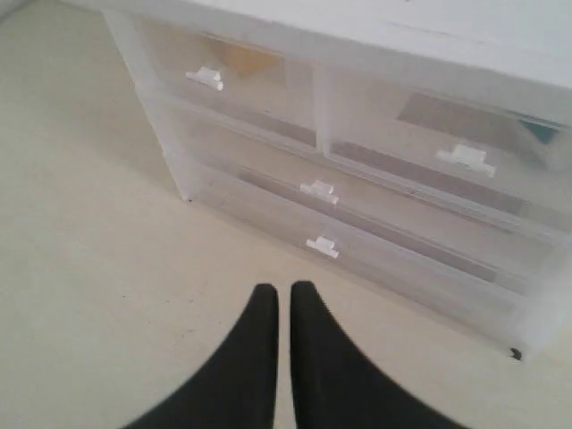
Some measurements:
1. At what distance from the camera does the spot at pixel (172,54) appear?
[A] 49.5 cm [B] 30.9 cm
[B]
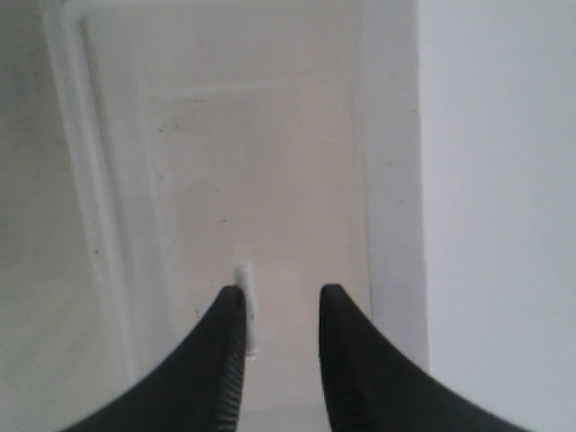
2. At what distance from the camera does the spot at pixel (441,195) appear?
[A] 29.0 cm [B] 17.7 cm [C] 47.5 cm [D] 10.8 cm
[B]
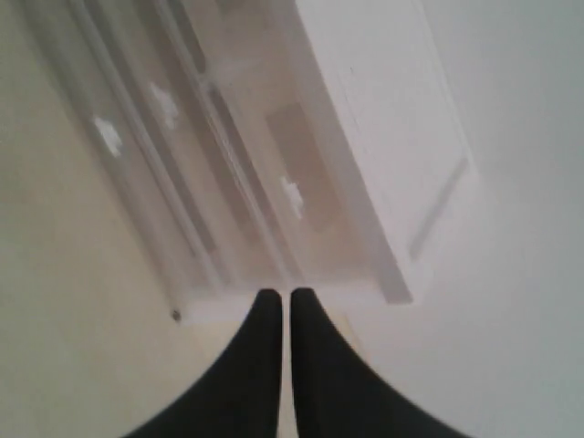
3. At what distance from the camera does the spot at pixel (109,73) appear?
[A] 35.2 cm [B] 10.2 cm [C] 18.9 cm
[A]
